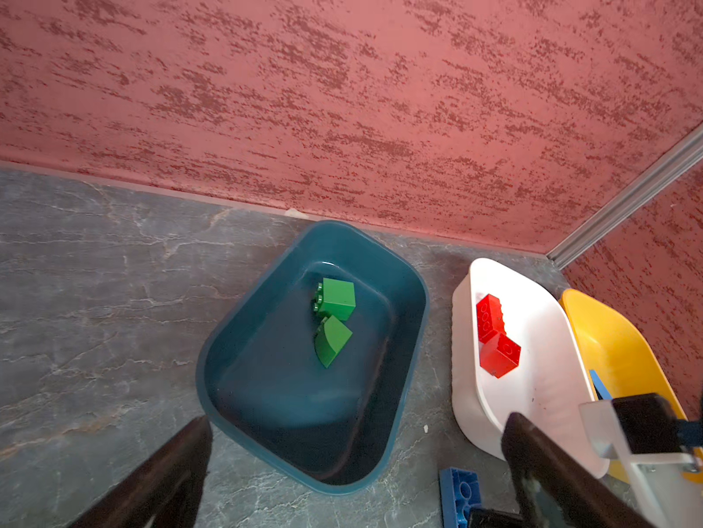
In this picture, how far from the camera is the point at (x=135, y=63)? 29.9 centimetres
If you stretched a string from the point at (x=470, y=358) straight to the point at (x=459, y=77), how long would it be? 31.2 centimetres
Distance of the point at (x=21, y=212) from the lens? 30.3 centimetres
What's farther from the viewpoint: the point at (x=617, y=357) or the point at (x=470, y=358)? the point at (x=617, y=357)
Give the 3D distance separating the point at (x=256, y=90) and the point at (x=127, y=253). 21.5 centimetres
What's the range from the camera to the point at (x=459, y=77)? 35.6 centimetres
